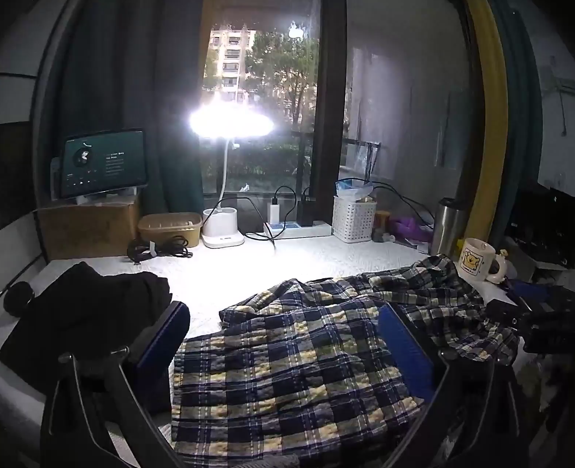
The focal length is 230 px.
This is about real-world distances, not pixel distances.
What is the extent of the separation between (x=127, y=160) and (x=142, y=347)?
54.3cm

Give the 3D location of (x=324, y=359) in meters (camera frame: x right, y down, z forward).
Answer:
(0.039, 0.129, 0.206)

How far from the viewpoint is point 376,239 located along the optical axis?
0.627 metres

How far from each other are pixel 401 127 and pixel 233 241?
698 mm

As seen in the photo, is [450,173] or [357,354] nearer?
[357,354]

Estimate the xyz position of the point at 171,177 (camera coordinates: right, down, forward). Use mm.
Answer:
(-303, -152, 528)

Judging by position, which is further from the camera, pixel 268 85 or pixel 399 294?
pixel 268 85

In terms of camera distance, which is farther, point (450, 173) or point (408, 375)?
point (450, 173)

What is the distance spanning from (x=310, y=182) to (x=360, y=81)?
0.395 m

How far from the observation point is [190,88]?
0.416 meters

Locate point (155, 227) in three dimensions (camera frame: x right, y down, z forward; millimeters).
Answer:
(-306, -16, 460)

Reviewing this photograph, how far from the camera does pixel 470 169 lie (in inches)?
25.62

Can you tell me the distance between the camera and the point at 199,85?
41.9 cm

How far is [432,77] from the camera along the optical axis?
61.9 cm

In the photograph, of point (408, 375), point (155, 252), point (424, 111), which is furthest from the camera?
point (424, 111)

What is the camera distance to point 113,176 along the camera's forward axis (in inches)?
15.76

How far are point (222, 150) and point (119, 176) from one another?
0.271 m

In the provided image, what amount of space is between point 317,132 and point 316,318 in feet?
1.869

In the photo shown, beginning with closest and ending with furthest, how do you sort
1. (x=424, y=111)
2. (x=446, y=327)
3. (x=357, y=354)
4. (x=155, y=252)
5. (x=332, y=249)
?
(x=357, y=354), (x=446, y=327), (x=155, y=252), (x=332, y=249), (x=424, y=111)

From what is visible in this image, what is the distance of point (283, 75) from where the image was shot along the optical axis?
57.5 cm

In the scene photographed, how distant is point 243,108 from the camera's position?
588mm

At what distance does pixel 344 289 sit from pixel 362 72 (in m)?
0.687

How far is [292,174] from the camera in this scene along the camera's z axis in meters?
0.692
